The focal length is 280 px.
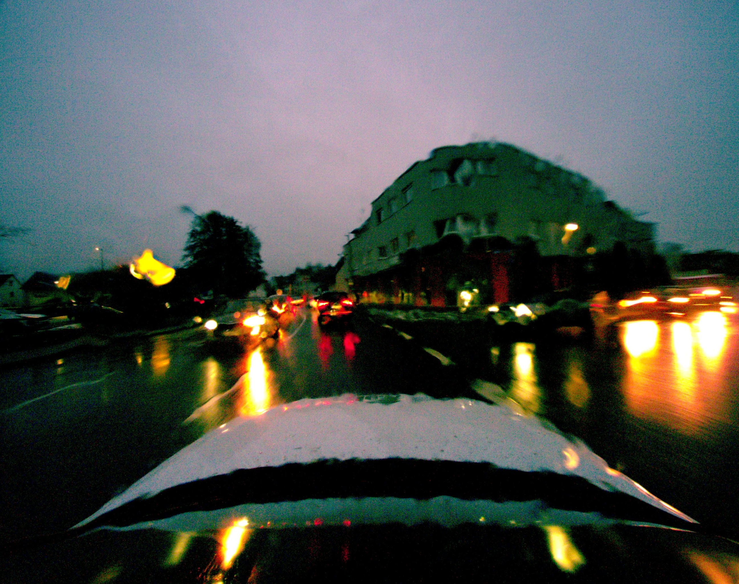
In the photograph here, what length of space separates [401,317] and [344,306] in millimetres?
3282

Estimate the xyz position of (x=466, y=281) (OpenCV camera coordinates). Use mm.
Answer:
(5989, -569, 17969)

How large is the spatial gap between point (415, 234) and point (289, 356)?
50.7ft

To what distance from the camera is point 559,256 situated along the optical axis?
2113cm

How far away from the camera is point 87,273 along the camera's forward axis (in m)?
26.1

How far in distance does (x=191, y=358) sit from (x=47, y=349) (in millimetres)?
6937

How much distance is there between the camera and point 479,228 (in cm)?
1780

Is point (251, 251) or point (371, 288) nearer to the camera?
point (371, 288)

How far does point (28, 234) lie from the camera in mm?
15091

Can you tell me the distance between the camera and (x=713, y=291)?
18.6m

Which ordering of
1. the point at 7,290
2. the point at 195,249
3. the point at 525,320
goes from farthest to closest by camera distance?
the point at 195,249
the point at 7,290
the point at 525,320

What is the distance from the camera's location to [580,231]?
23690 mm

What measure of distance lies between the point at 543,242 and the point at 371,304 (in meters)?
18.0

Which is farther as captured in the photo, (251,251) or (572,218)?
(251,251)

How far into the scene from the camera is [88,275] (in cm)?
2607

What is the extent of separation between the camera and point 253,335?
28.4ft

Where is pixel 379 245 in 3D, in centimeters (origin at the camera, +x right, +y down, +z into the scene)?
(48, -442, 2787)

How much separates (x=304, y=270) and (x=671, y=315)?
60.2 m

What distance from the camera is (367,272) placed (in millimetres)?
31533

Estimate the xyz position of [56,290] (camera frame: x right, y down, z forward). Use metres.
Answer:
(-76.32, 0.05, 66.29)

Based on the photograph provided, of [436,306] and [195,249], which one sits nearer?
[436,306]

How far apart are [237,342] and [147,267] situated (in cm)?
3314

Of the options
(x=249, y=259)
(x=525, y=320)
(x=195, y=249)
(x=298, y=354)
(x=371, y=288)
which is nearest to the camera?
(x=298, y=354)
